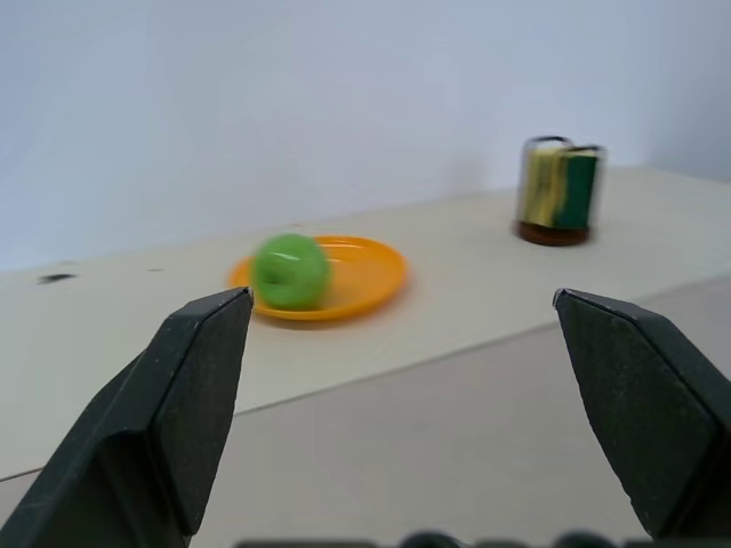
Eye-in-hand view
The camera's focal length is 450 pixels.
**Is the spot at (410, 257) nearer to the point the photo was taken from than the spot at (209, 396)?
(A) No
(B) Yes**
(A) No

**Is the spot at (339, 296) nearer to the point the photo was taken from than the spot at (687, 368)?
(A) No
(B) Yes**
(A) No

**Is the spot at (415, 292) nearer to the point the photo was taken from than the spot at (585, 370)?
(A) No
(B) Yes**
(A) No

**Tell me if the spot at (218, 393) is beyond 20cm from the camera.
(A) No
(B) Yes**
(A) No

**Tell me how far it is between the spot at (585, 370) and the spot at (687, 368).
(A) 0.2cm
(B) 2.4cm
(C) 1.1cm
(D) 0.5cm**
(B) 2.4cm

